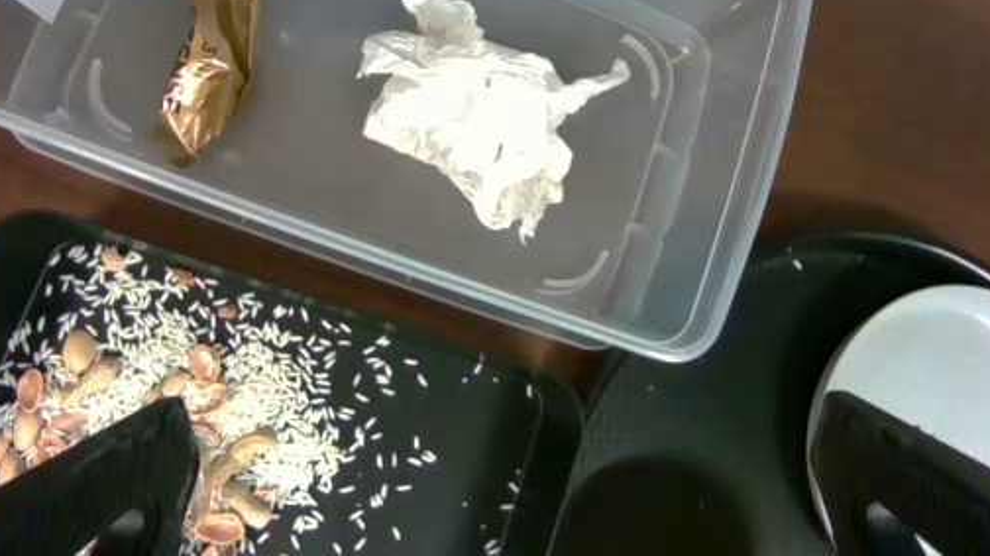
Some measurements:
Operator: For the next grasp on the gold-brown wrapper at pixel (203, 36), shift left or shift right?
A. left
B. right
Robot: A. left
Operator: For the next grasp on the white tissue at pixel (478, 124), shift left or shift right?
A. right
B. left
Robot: B. left
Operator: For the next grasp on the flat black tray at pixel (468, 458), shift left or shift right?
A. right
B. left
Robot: B. left
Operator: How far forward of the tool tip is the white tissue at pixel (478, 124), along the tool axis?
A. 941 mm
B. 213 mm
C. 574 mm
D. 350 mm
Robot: B. 213 mm
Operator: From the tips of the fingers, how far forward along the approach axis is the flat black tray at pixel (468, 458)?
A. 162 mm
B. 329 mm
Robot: A. 162 mm
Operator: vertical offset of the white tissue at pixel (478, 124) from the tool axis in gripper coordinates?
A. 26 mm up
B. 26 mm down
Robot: B. 26 mm down
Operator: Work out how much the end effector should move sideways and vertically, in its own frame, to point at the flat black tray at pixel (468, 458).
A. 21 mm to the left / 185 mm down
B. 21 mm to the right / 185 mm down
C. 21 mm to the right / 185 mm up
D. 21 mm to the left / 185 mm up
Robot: A. 21 mm to the left / 185 mm down
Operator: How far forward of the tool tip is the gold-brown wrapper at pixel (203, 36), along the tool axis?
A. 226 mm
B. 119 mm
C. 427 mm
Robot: A. 226 mm
